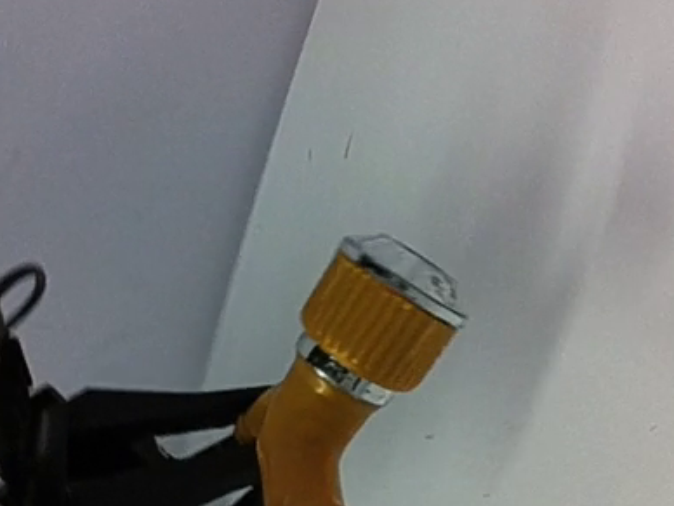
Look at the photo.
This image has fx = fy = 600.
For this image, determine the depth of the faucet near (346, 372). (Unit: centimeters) 14.5 centimeters.
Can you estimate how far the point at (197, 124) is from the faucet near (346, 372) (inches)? About 20.6 inches apart.
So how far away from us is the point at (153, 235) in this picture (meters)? It's about 0.606 meters away.
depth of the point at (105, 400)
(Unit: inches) The depth is 7.5 inches.
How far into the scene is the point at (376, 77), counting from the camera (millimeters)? 498 millimeters from the camera.
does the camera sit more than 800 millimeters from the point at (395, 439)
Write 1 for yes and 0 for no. 0
